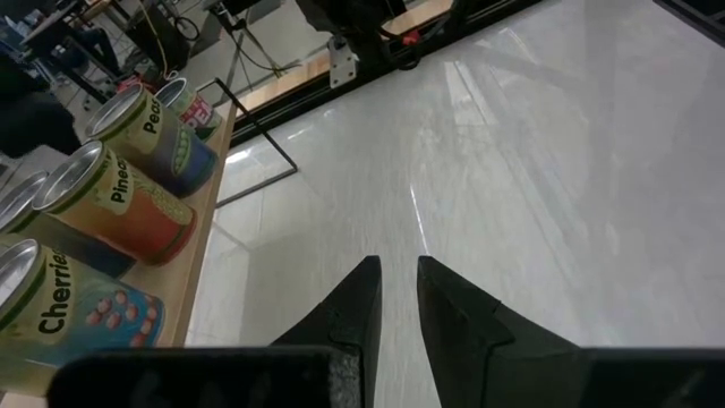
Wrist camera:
Looking at the picture, what's the actual width of the small can seen at (96, 193)?
A: 10.8 centimeters B: 3.2 centimeters C: 5.9 centimeters D: 19.7 centimeters
Answer:
C
What's the camera's distance to the silver-topped can seen at (177, 95)?
A: 38.8 centimeters B: 11.0 centimeters C: 72.8 centimeters D: 20.7 centimeters
Answer:
A
what is distance of the small can seen at (96, 193) to the camera
A: 13.5 centimeters B: 26.9 centimeters C: 19.0 centimeters
Answer:
B
What's the spatial distance between the small can seen at (96, 193) and the silver-topped can seen at (177, 95)?
A: 3.9 centimeters B: 16.1 centimeters C: 32.8 centimeters D: 7.9 centimeters
Answer:
B
